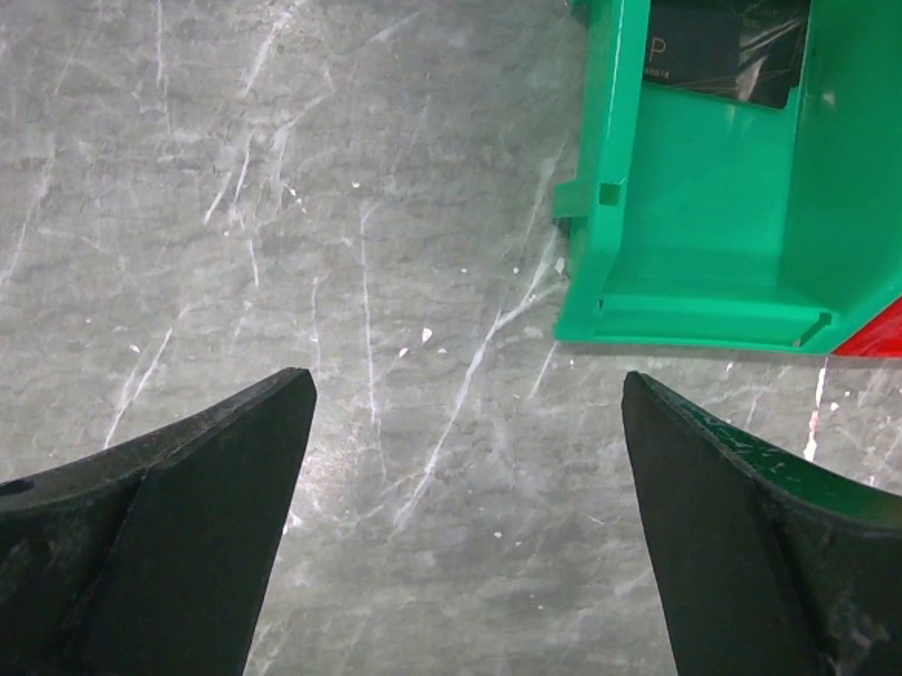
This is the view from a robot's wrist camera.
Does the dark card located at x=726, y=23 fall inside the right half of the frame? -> Yes
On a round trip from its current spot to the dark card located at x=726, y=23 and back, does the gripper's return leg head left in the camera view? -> Yes
